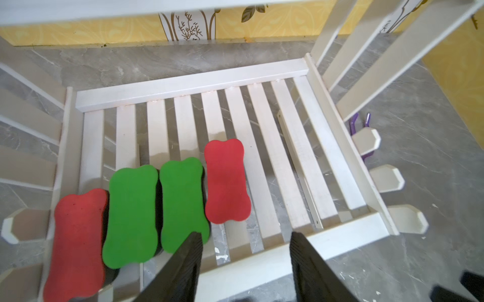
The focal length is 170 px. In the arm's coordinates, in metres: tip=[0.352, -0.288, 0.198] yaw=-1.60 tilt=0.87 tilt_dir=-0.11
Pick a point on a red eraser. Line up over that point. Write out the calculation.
Red eraser: at (227, 205)
Spot straight below the gripper: (236, 234)
Gap right in the image ≈ -0.010 m
Gap up in the image ≈ 0.022 m
Image right, in the arm's axes = (cos(yaw), sin(yaw)) = (cos(-1.60), sin(-1.60)) = (-0.029, -1.000)
Image up, in the arm's axes = (-sin(yaw), cos(yaw)) = (1.000, -0.029)
Move = gap right · image right + gap up · image up = -0.010 · (-0.029, -1.000) + 0.022 · (1.000, -0.029) = (0.022, 0.009) m
New position = tip + move = (0.352, -0.288) + (0.022, 0.009) = (0.374, -0.279) m
Distance to move = √(0.022² + 0.009²) = 0.024 m
Lined up before moving (within 0.02 m)? 0.024 ≥ 0.02, so no
